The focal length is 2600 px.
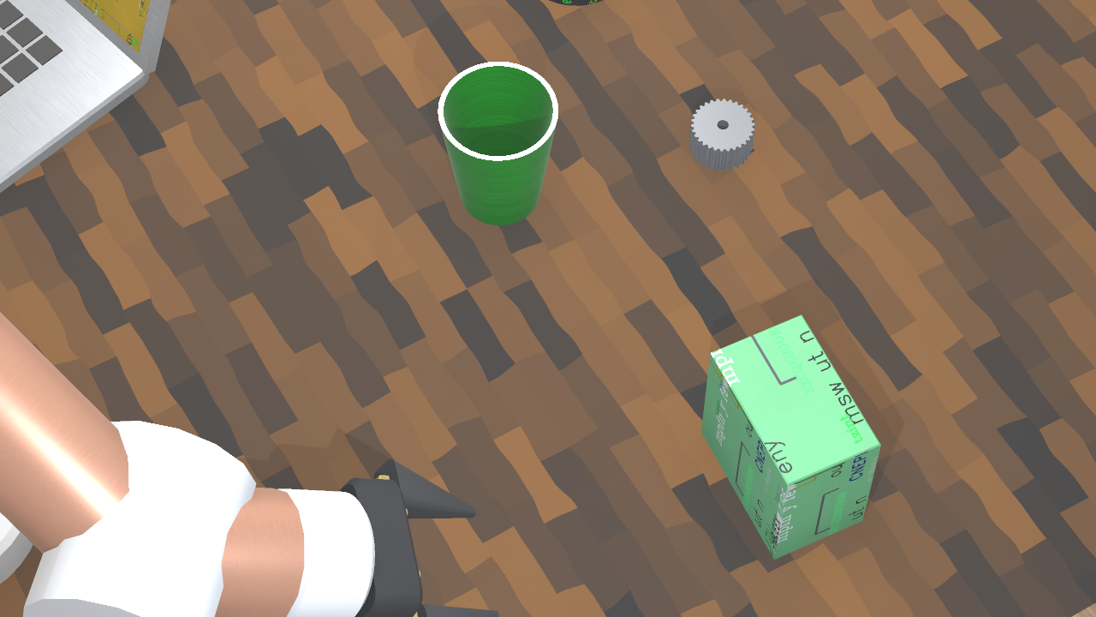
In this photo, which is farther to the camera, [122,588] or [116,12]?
[116,12]

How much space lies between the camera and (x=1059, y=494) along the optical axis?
1.458m

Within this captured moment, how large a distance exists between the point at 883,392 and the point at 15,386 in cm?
53.1

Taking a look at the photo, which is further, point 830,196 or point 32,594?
point 830,196

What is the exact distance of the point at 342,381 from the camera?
1493 mm

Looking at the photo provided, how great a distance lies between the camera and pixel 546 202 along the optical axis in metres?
1.556

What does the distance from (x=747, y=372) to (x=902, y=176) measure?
234 mm

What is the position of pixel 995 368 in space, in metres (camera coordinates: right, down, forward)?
(0.258, 0.034, 1.499)

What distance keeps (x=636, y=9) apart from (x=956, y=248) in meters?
0.256

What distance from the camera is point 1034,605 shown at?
4.671 ft

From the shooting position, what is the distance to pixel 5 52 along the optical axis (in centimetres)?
159.5

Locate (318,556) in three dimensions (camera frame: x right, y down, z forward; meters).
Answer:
(-0.110, 0.119, 1.247)

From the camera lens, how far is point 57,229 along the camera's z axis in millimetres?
1545

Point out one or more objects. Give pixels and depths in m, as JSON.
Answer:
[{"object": "gear", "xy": [722, 134], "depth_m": 1.555}]

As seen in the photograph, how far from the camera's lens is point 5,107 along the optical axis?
1.575m

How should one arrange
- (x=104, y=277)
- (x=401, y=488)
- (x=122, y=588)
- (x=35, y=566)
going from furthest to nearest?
(x=104, y=277)
(x=35, y=566)
(x=401, y=488)
(x=122, y=588)

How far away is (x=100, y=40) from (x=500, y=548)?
16.53 inches

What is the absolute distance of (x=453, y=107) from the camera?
1.507m
